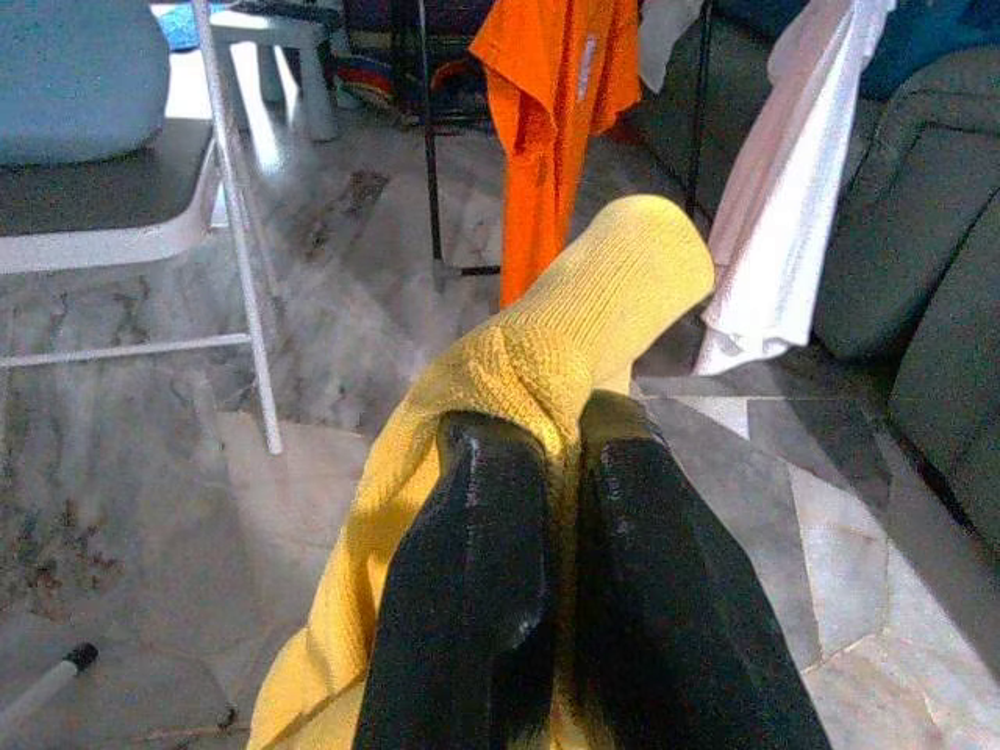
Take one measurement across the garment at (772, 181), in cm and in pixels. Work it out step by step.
Actual size ≈ 13.6 cm
Endpoints: (731, 170), (837, 198)
Size in pixels = √((837 − 731)² + (198 − 170)²) = 110 px
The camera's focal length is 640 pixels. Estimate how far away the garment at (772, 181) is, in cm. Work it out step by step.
Distance from the camera = focal length × actual size / size in pixels = 640 × 13.6 / 110 = 79.1 cm
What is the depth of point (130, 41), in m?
0.750
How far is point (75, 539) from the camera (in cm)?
82.9
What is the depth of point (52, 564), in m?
0.805
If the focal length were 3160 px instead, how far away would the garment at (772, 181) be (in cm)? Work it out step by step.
Distance from the camera = focal length × actual size / size in pixels = 3160 × 13.6 / 110 = 390.7 cm
